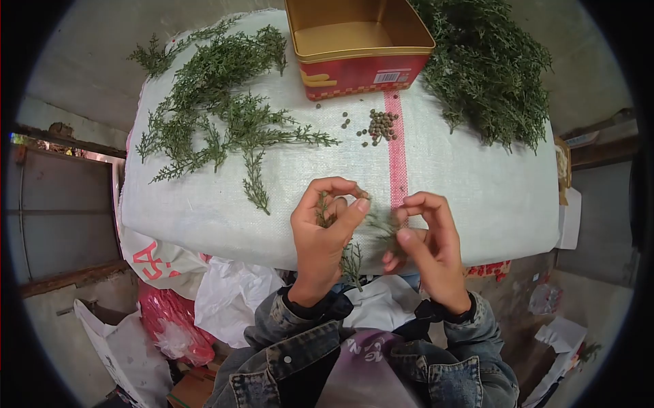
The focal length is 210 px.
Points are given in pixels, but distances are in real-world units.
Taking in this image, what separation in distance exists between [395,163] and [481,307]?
0.284 meters

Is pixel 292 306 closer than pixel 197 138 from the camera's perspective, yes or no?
Yes

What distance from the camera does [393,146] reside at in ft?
1.018

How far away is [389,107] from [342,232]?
23.0cm

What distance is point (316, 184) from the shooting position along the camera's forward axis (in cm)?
23.8

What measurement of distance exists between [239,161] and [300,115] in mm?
123

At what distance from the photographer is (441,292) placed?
19.9 centimetres

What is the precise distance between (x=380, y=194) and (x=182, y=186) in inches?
13.33

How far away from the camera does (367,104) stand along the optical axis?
12.31 inches

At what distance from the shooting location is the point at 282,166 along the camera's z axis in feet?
1.008

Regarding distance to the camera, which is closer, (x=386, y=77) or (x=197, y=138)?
(x=386, y=77)

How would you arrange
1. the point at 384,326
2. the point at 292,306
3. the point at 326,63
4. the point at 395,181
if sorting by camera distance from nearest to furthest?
1. the point at 326,63
2. the point at 292,306
3. the point at 395,181
4. the point at 384,326

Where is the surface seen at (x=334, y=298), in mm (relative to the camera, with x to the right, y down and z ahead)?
(12, 140, 274)

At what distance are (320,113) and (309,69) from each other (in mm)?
93

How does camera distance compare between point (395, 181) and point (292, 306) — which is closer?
point (292, 306)

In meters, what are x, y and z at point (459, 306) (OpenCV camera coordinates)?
(0.175, 0.141, 0.207)

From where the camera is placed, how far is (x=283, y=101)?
1.024 feet

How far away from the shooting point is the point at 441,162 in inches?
12.05

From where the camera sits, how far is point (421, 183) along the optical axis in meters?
0.307

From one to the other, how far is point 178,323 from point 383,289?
1.152 meters

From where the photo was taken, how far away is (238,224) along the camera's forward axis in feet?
1.018

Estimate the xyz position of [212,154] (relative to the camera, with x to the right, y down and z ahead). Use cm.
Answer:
(-17.9, -7.0, 28.8)

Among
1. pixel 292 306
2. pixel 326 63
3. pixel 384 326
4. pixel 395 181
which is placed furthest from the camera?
pixel 384 326
